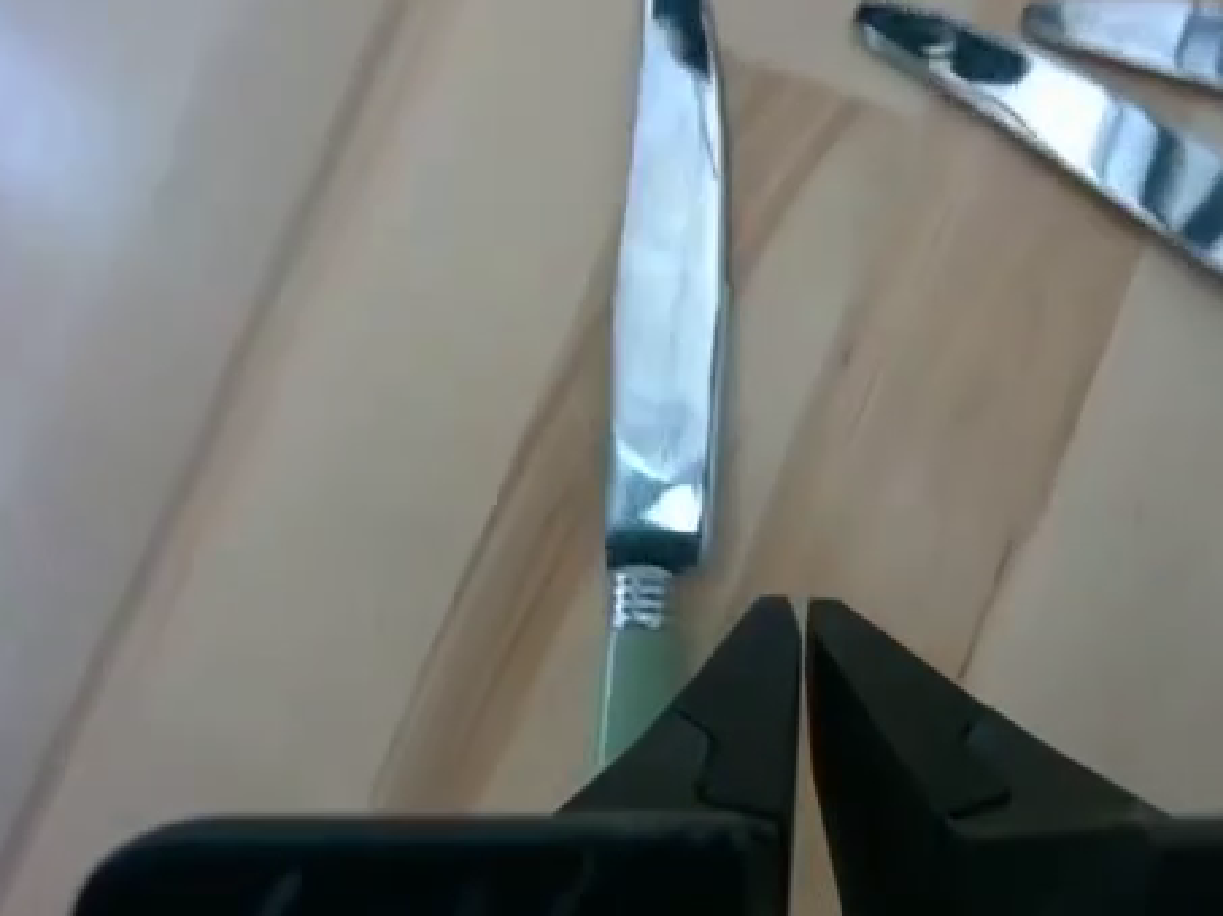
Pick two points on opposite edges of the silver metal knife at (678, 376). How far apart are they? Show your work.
Real size: about 1.8 cm
Edges: (613, 374), (718, 378)
Size in the image = sqrt((718 - 613)^2 + (378 - 374)^2) = 105 px
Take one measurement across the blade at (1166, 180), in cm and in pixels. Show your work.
Real size: about 1.7 cm
Edges: (1142, 223), (1191, 139)
Size in the image = sqrt((1191 - 1142)^2 + (223 - 139)^2) = 97 px
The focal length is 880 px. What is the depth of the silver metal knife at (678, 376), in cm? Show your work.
Depth = focal length * real size / size in the image = 880 * 1.8 / 105 = 15.1 cm
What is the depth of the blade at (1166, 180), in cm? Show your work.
Depth = focal length * real size / size in the image = 880 * 1.7 / 97 = 15.4 cm
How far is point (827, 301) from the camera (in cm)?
15.1
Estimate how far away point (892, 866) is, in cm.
7.0
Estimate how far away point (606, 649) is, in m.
0.149
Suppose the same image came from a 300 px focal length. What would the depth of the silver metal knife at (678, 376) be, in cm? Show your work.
Depth = focal length * real size / size in the image = 300 * 1.8 / 105 = 5.1 cm
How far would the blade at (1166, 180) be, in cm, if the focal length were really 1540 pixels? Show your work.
Depth = focal length * real size / size in the image = 1540 * 1.7 / 97 = 27.0 cm
